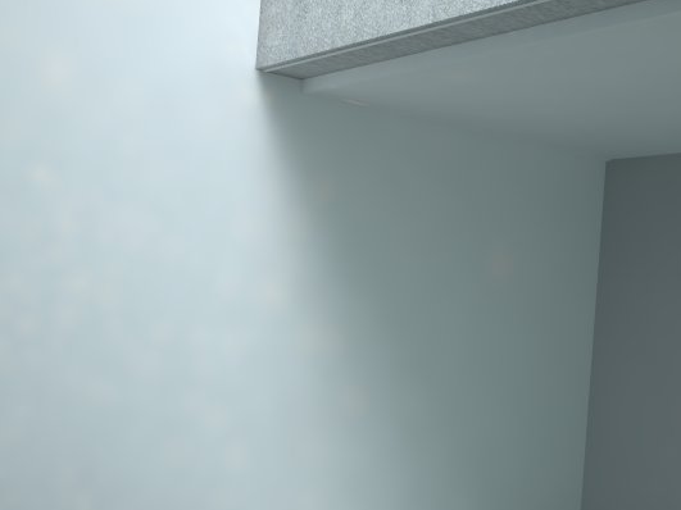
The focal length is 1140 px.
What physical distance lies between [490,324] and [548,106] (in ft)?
3.69

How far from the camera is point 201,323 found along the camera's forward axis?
13.9ft

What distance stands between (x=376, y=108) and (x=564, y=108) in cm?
77

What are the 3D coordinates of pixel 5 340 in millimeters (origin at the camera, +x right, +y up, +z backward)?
(-1115, -286, -3812)

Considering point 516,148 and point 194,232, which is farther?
point 516,148

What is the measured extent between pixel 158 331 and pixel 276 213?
67 cm

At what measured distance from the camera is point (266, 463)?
4400 mm

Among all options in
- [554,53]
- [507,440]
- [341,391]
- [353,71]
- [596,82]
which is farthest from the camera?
[507,440]

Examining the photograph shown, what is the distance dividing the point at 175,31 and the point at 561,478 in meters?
2.76

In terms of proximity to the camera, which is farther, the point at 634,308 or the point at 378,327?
the point at 634,308

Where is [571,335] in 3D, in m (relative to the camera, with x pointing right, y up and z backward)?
(1.11, -0.38, -5.40)

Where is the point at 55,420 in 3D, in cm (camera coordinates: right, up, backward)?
(-98, -57, -391)

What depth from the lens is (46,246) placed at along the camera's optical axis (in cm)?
390

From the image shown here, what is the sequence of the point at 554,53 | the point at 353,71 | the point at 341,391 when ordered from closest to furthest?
the point at 554,53 < the point at 353,71 < the point at 341,391

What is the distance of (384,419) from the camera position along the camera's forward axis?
15.5 feet

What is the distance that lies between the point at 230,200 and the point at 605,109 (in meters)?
1.48

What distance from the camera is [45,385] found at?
389cm

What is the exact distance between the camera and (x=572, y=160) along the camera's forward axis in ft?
17.7

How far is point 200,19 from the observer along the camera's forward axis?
4249 millimetres

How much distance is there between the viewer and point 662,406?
5112 millimetres

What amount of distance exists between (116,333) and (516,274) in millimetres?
1979

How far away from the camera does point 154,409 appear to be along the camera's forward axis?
413cm
